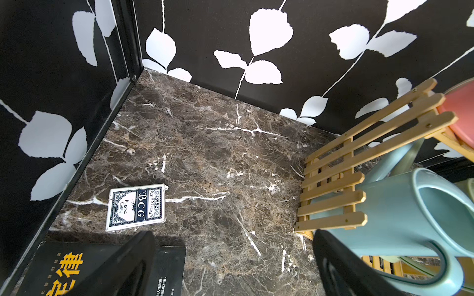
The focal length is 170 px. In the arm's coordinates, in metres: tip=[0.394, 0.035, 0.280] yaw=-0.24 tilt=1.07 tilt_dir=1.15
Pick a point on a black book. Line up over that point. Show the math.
Black book: pixel (63, 263)
Where the gripper would land: (188, 251)
Offset right in the image ≈ -0.174 m
Offset up in the image ≈ -0.017 m
Image right, in the arm's axes = (cos(yaw), sin(yaw)) = (cos(-0.24), sin(-0.24)) = (0.971, -0.238)
Image up, in the arm's axes = (-sin(yaw), cos(yaw)) = (0.238, 0.971)
Move = offset right * image right + offset up * image up = -0.174 * (0.971, -0.238) + (-0.017) * (0.238, 0.971) = (-0.173, 0.025) m
Goal = tip + move = (0.394, 0.035) + (-0.173, 0.025) = (0.221, 0.060) m
Distance to move = sqrt((-0.173)^2 + 0.025^2) = 0.175 m
Lined up already (within 0.02 m)? 0.175 >= 0.02, so no
